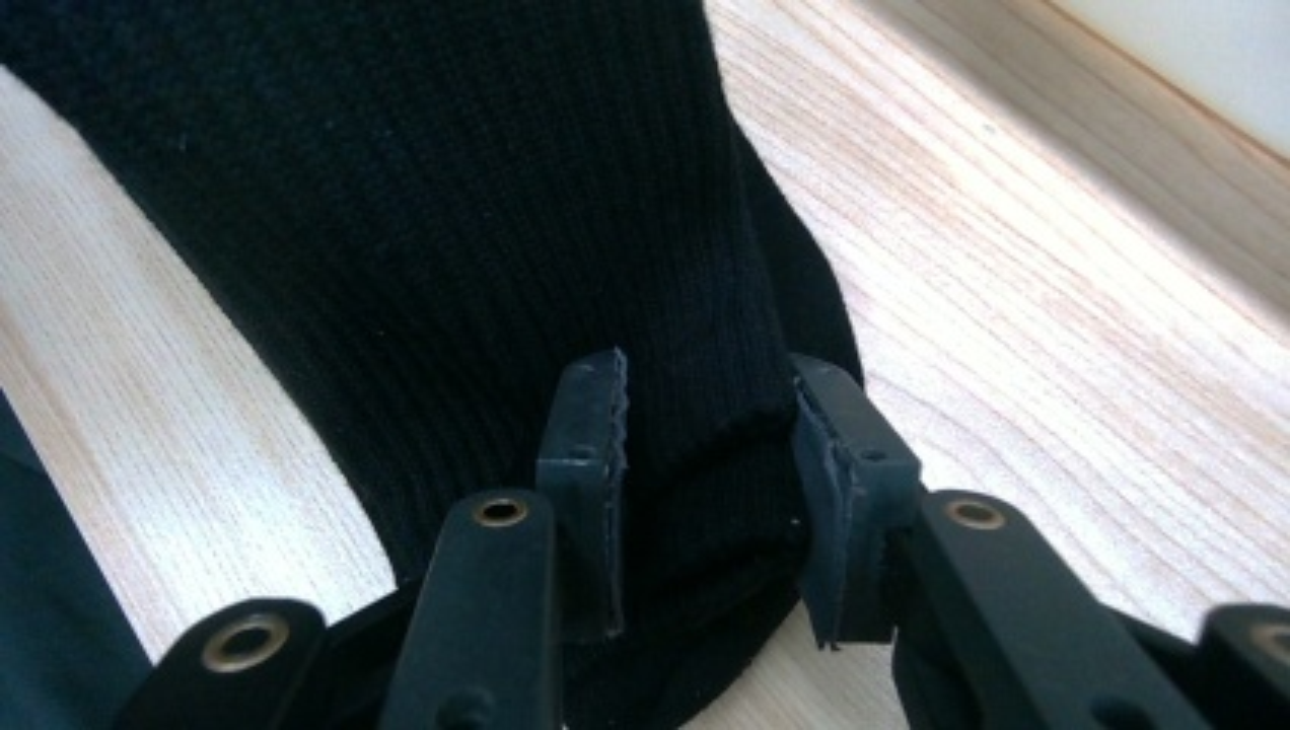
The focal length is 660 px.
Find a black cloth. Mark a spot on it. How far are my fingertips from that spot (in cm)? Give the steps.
Where the fingertips would meet: at (696, 403), depth ≈ 11.2 cm
Black cloth: at (448, 184), depth ≈ 7.7 cm
Forward = object depth - fingertip depth = 7.7 - 11.2 = -3.5 cm
Right of the fingertips ≈ -3.2 cm
Down from the fingertips ≈ -2.8 cm
Total distance = √(forward² + right² + down²) = √((-3.5)² + (-3.2)² + (-2.8)²) = 5.5 cm
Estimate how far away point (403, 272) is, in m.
0.079
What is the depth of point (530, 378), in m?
0.092
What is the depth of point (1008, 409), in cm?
11.6
